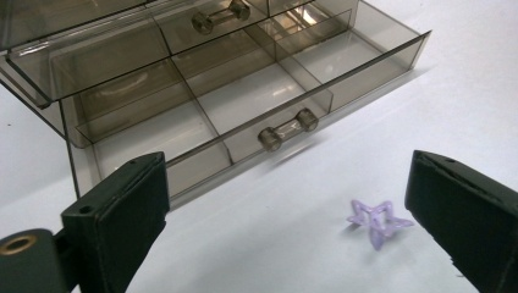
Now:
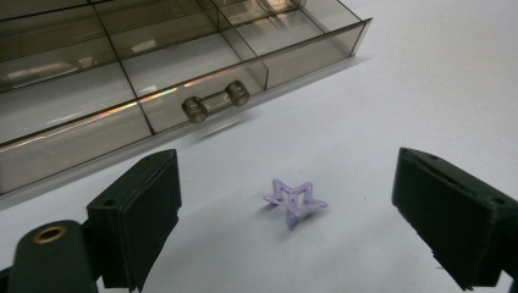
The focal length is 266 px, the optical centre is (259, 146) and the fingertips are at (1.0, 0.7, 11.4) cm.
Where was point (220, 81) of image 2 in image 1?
[290, 110]
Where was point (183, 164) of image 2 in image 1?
[263, 190]
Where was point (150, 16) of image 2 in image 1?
[218, 58]
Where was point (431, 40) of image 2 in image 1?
[497, 41]
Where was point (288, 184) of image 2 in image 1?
[367, 204]
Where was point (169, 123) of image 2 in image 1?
[245, 153]
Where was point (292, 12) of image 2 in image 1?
[342, 34]
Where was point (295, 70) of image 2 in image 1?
[356, 90]
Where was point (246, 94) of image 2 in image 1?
[315, 120]
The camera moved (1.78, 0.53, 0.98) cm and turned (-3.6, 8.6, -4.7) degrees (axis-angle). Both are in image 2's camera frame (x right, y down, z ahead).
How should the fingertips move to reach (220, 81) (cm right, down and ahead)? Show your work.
Match in image 1: (290, 110)
Lens distortion: small
With the camera's turn undone = (290, 110) rotated by (3.6, -8.6, 4.7) degrees = (254, 94)
Shift in x = 254 - 220 = 34 px
Pixels from centre = 254 - 259 = -5 px
Depth = (focal length * move right - pixels from centre * move ahead) / shift = (266 * 1.78 - (-5) * 0.98) / 34 = (473.48 - (-4.9)) / 34 = 478.38 / 34 = 14.1 cm
Right of the camera = (x - centre x) * depth / focal length = (220 - 259) * 14.1 / 266 = -2.1 cm
Down from the camera = (y - centre y) * depth / focal length = (81 - 146) * 14.1 / 266 = -3.4 cm
Offset = (right, down, depth) - fingertips = (-2.1, -3.4, 14.1) - (1.0, 0.7, 11.4) = (-3.1, -4.1, 2.7) cm
Between the fingers? no
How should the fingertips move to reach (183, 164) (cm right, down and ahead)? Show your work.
Match in image 1: (263, 190)
Lens distortion: small
With the camera's turn undone = (263, 190) rotated by (3.6, -8.6, 4.7) degrees = (220, 172)
Shift in x = 220 - 183 = 37 px
Pixels from centre = 220 - 259 = -39 px
Depth = (focal length * move right - pixels from centre * move ahead) / shift = (266 * 1.78 - (-39) * 0.98) / 37 = (473.48 - (-38.22)) / 37 = 511.7 / 37 = 13.8 cm
Right of the camera = (x - centre x) * depth / focal length = (183 - 259) * 13.8 / 266 = -3.9 cm
Down from the camera = (y - centre y) * depth / focal length = (164 - 146) * 13.8 / 266 = 0.9 cm
Offset = (right, down, depth) - fingertips = (-3.9, 0.9, 13.8) - (1.0, 0.7, 11.4) = (-4.9, 0.2, 2.4) cm
Between the fingers? no
